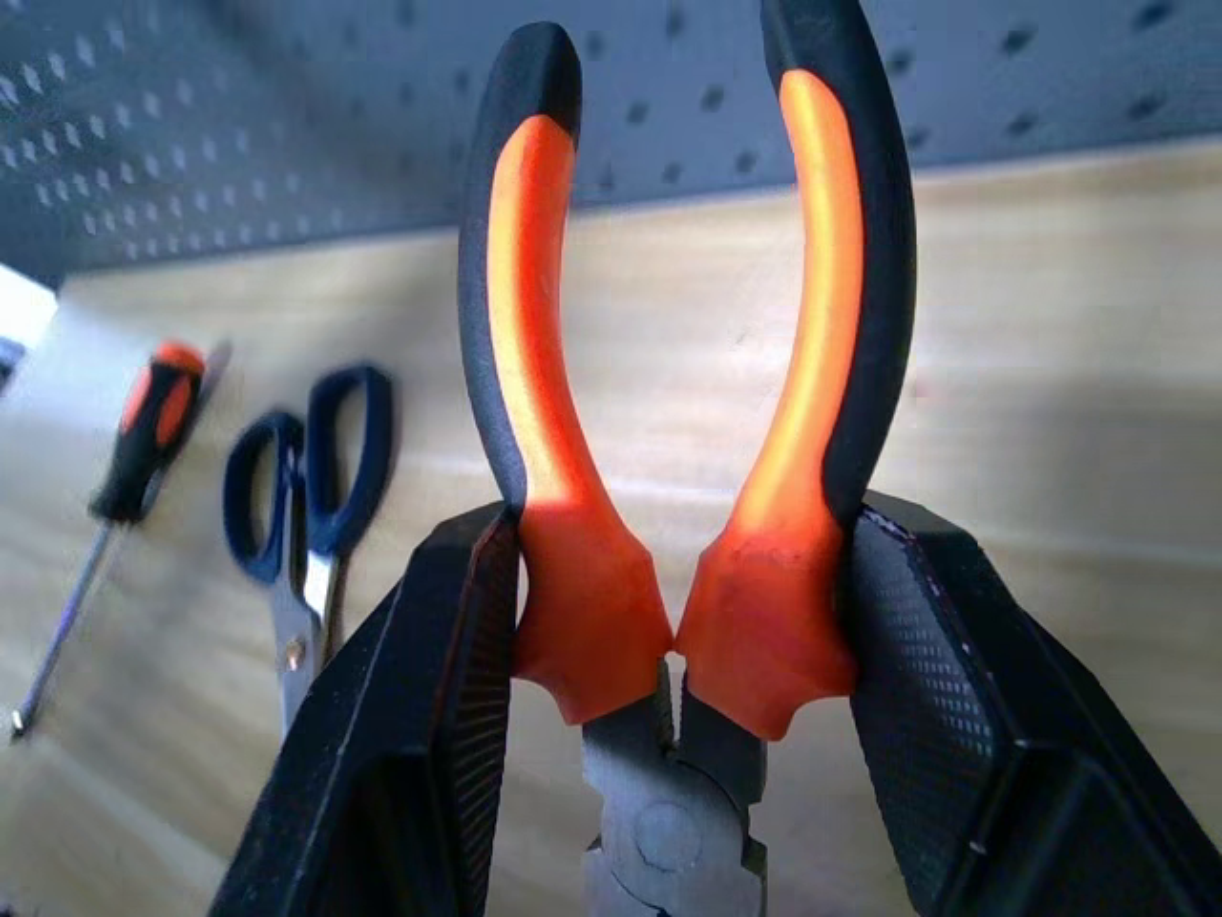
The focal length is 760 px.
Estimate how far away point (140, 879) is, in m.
0.256
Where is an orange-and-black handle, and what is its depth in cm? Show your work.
Location: (159, 409)
Opposite edges: (114, 522), (185, 344)
Span in the image = sqrt((185 - 114)^2 + (522 - 344)^2) = 192 px
Physical span: about 8.8 cm
Distance = focal length * physical span / span in the image = 760 * 8.8 / 192 = 34.8 cm
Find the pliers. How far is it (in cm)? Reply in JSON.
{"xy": [676, 851], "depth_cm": 8.8}
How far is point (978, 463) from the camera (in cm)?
17.2
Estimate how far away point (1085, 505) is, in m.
0.158
